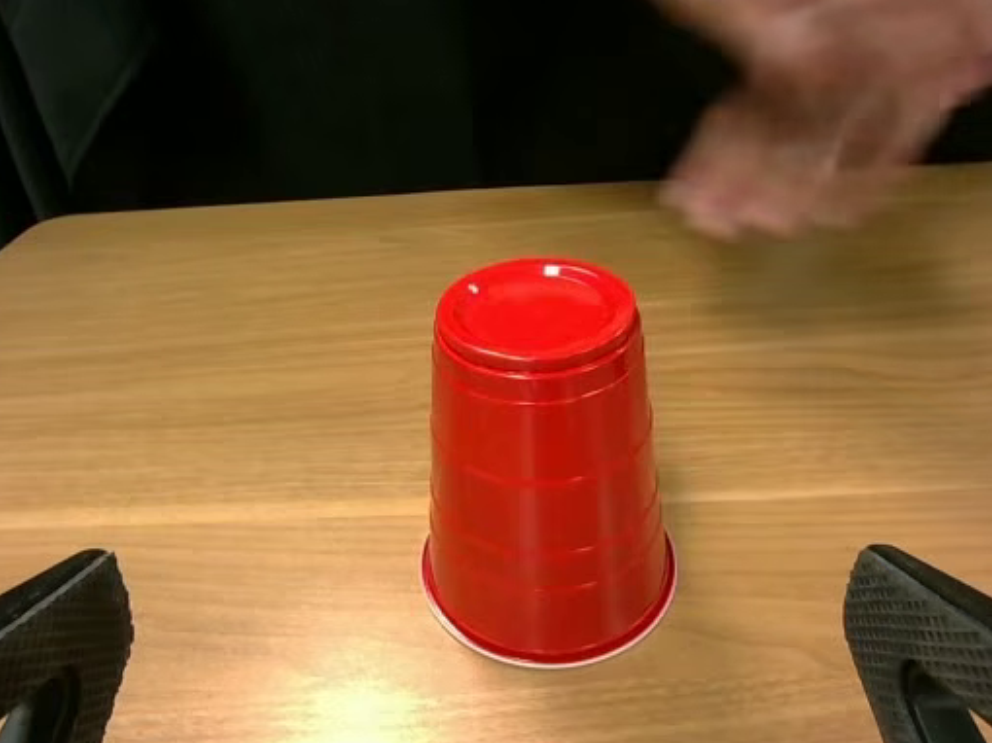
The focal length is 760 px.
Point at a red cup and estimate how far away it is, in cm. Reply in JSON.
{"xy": [547, 565], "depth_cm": 23.0}
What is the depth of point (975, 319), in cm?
40.6
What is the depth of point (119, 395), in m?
0.404
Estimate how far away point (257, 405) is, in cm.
38.9
